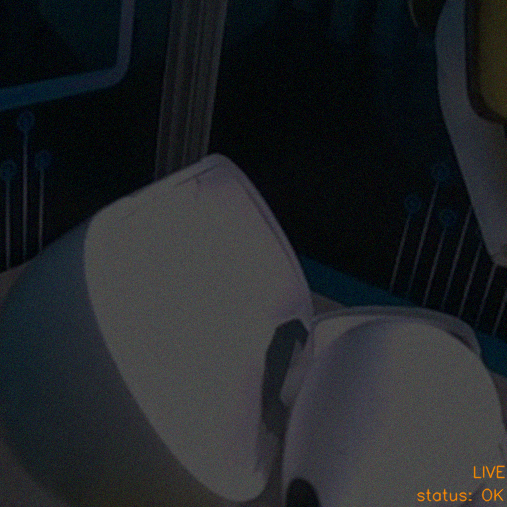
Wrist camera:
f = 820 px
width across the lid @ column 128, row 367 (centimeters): 2.0
